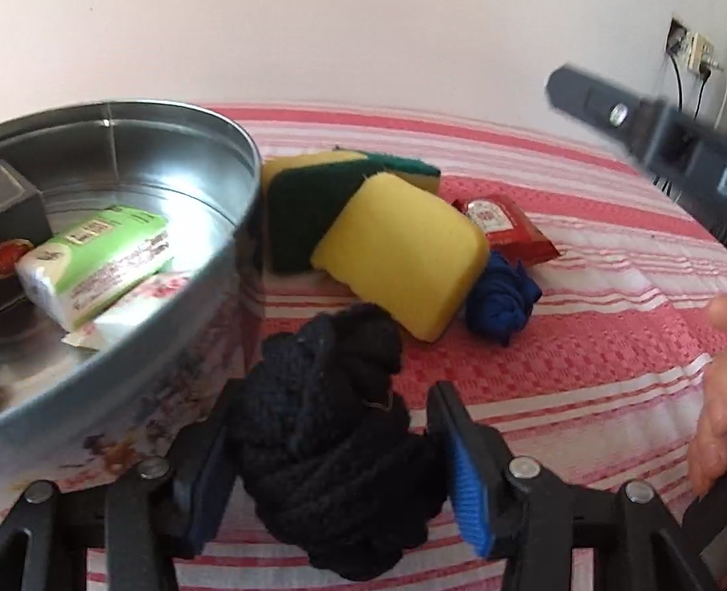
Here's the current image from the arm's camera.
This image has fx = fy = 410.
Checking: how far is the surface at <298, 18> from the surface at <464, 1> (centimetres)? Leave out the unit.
21.6

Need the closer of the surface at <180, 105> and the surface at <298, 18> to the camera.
surface at <180, 105>

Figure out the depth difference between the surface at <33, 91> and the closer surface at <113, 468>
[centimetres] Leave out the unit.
27.5

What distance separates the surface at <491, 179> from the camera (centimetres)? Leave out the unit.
35.6

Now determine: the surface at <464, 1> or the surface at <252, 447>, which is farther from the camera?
surface at <464, 1>

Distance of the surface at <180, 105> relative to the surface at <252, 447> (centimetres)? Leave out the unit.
20.5

